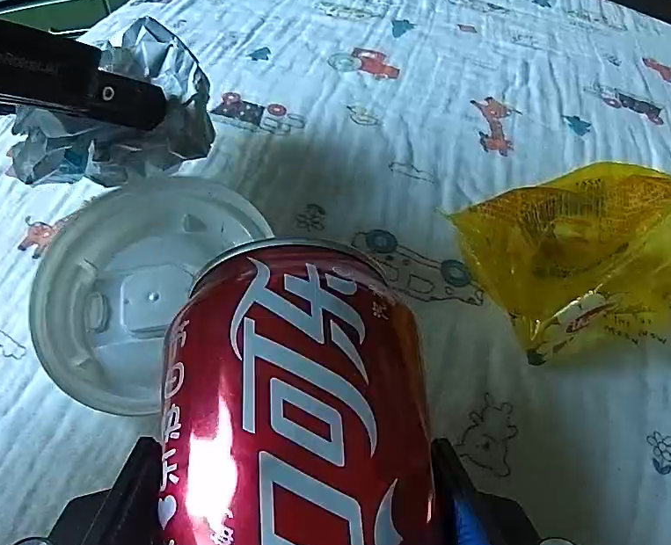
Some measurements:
From the look of it, the spot at pixel (x=485, y=158) is 25.7 centimetres from the camera.
The depth of the red can at (x=301, y=506) is 8.3 centimetres.
Between the spot at pixel (x=34, y=361) and the spot at pixel (x=278, y=3), the lens is nearest to the spot at pixel (x=34, y=361).
The distance of the red can at (x=301, y=506) from the spot at pixel (x=381, y=77) is about 27.2 centimetres.
The camera sees the spot at pixel (x=381, y=77) at a depth of 30.5 centimetres.
The estimated depth of the spot at pixel (x=320, y=54) from the camera is 32.4 centimetres.
Comparing the spot at pixel (x=389, y=22) with the spot at pixel (x=273, y=415), the object at greater depth is the spot at pixel (x=389, y=22).
